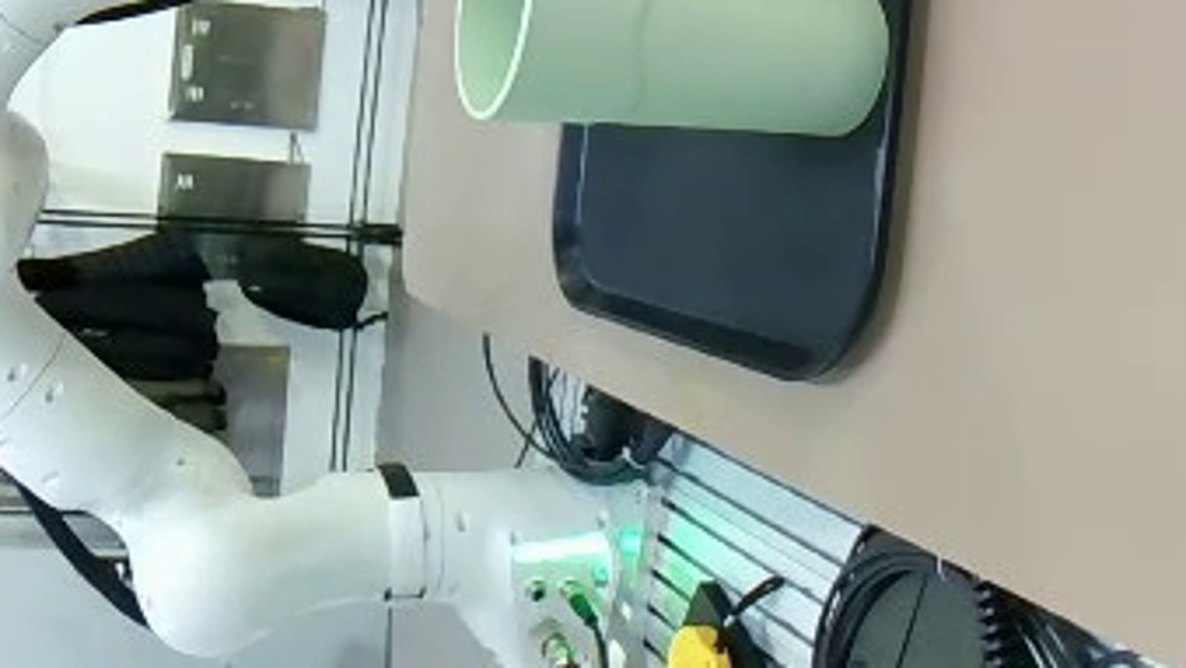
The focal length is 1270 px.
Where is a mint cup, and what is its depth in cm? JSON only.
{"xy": [603, 19], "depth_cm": 43.5}
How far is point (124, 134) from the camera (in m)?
4.109
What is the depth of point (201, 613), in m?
0.942
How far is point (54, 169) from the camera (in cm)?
402.8
